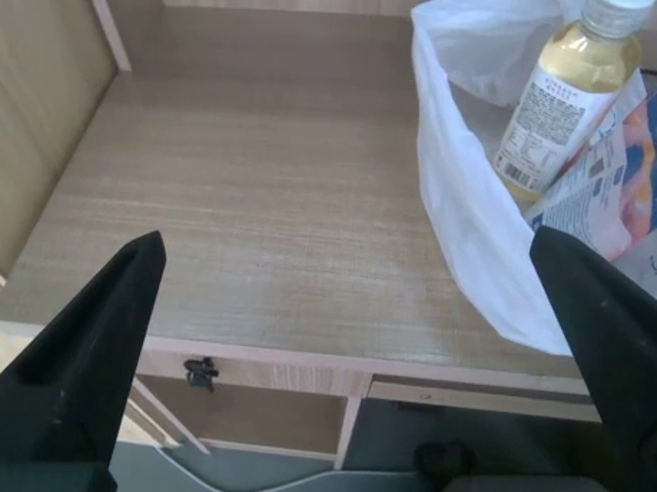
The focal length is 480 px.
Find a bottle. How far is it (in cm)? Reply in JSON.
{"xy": [590, 57], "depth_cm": 33.1}
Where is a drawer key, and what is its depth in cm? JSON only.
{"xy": [202, 369], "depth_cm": 41.1}
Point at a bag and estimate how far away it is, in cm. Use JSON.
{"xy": [481, 37], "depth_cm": 44.5}
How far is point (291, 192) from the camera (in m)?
0.452
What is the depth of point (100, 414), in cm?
9.1
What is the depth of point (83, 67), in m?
0.498
